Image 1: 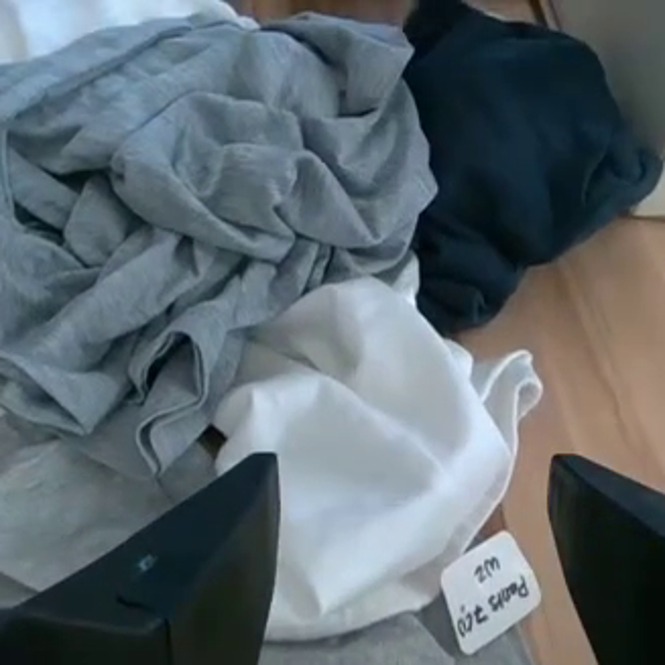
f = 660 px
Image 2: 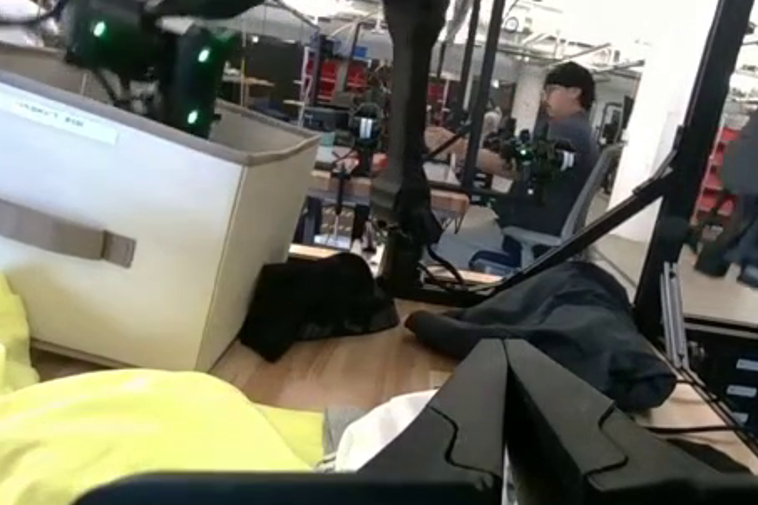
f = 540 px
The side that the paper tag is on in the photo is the left.
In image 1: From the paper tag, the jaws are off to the left as seen in the photo.
